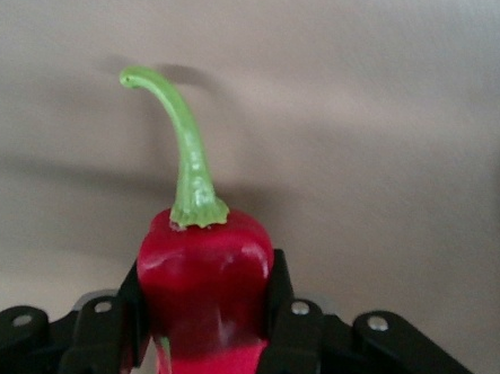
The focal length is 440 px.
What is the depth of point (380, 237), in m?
0.168
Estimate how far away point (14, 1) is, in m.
0.137
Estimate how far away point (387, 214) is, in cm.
16.4
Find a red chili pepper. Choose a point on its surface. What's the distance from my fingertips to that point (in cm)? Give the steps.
Where the fingertips would meet: at (212, 290), depth: about 16.4 cm
Red chili pepper: at (204, 261), depth: about 12.0 cm
Ahead = object depth - fingertip depth = 12.0 - 16.4 = -4.4 cm
Right of the fingertips: about 0.1 cm
Down from the fingertips: about -2.5 cm
Total distance = sqrt(ahead^2 + right^2 + down^2) = sqrt((-4.4)^2 + 0.1^2 + (-2.5)^2) = 5.1 cm
